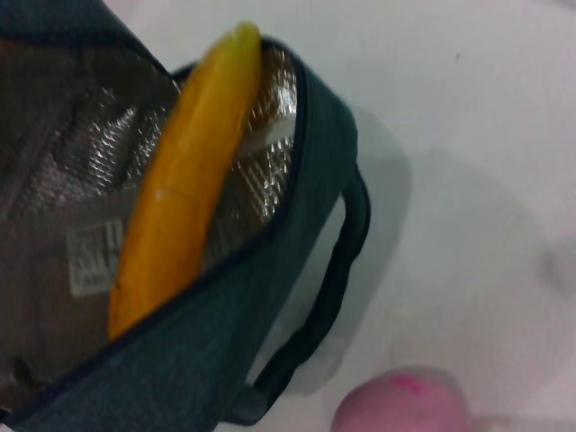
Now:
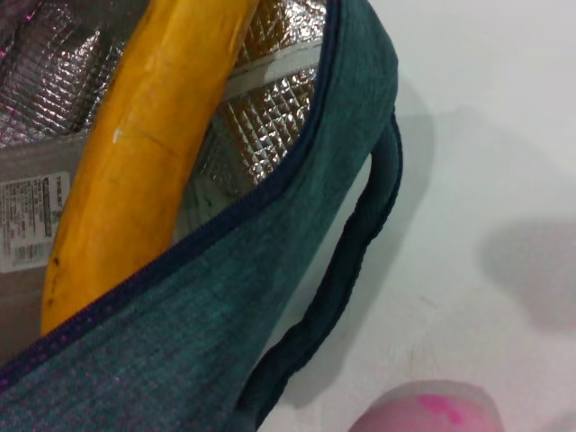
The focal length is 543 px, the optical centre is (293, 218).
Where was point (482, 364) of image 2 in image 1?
[449, 353]
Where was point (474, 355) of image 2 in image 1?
[442, 346]
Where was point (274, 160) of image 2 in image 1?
[276, 203]
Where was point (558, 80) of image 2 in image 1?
[508, 122]
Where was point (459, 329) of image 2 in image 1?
[430, 327]
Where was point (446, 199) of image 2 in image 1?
[420, 223]
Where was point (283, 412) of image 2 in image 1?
[294, 397]
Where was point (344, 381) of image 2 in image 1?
[341, 371]
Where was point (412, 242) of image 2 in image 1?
[393, 259]
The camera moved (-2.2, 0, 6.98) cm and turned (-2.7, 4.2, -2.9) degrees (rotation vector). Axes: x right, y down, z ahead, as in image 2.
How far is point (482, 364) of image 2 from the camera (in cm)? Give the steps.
Same point in image 1: (449, 353)
Lens distortion: small
Corrected for the turn = (449, 353) rotated by (2.7, -4.2, 2.9) degrees = (399, 330)
Disparity in x = 399 - 482 = -83 px
Pixels from centre = 399 - 293 = 106 px
Depth = (focal length * move right - pixels from centre * move ahead) / disparity = (543 * (-2.2) - 106 * 6.98) / (-83) = (-1194.6 - 739.88) / (-83) = -1934.48 / (-83) = 23.3 cm
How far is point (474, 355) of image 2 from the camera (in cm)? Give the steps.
Same point in image 1: (442, 346)
Lens distortion: small
Corrected for the turn = (442, 346) rotated by (2.7, -4.2, 2.9) degrees = (393, 324)
Disparity in x = 393 - 474 = -81 px
Pixels from centre = 393 - 293 = 100 px
Depth = (focal length * move right - pixels from centre * move ahead) / disparity = (543 * (-2.2) - 100 * 6.98) / (-81) = (-1194.6 - 698) / (-81) = -1892.6 / (-81) = 23.4 cm
